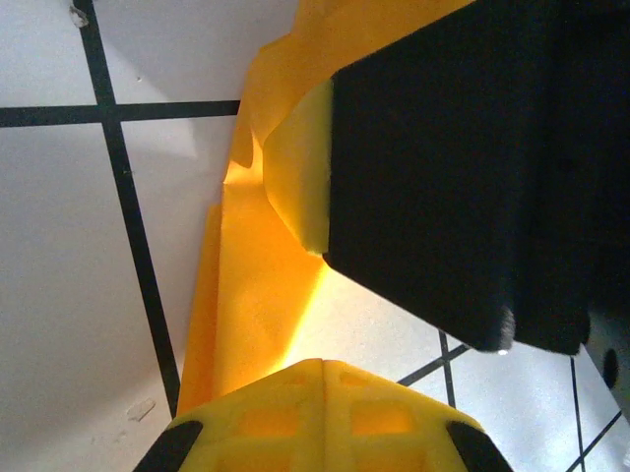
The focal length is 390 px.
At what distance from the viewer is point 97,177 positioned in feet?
0.287

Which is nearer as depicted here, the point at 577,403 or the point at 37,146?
the point at 37,146

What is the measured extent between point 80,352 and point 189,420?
1.50 inches

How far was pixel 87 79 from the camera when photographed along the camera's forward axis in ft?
0.282

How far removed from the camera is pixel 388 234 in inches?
2.68

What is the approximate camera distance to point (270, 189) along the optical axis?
100 millimetres

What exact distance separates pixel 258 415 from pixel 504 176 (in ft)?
0.192

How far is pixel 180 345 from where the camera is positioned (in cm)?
9.8

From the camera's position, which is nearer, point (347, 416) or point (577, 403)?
point (347, 416)

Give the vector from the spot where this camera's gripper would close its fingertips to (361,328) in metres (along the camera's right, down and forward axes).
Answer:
(0.015, -0.004, 0.036)

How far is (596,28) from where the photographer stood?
2.09 inches

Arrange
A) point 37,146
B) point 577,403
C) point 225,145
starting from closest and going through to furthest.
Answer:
point 37,146, point 225,145, point 577,403

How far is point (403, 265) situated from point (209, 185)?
0.057 meters

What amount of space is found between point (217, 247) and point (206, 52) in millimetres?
51

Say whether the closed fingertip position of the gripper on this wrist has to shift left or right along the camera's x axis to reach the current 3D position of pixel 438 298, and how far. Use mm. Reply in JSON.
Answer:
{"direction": "right", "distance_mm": 20}

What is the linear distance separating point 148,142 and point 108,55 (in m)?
0.021

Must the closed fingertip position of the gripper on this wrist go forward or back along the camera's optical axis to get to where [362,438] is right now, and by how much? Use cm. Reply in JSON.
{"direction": "back", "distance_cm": 3.4}

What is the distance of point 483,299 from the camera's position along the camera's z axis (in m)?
0.062

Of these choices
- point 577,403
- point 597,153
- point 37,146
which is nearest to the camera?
point 597,153

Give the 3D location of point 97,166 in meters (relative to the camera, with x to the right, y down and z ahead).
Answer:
(-0.049, -0.016, 0.088)

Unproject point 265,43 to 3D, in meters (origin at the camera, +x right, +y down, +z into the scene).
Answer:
(-0.014, -0.055, 0.110)

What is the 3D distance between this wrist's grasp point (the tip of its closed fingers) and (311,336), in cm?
2.6

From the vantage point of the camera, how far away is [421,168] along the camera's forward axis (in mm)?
62

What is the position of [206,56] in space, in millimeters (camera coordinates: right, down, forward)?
(-28, -47, 101)

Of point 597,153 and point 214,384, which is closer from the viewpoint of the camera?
point 597,153

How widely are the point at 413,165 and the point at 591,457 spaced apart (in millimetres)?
257

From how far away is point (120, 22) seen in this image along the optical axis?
90mm
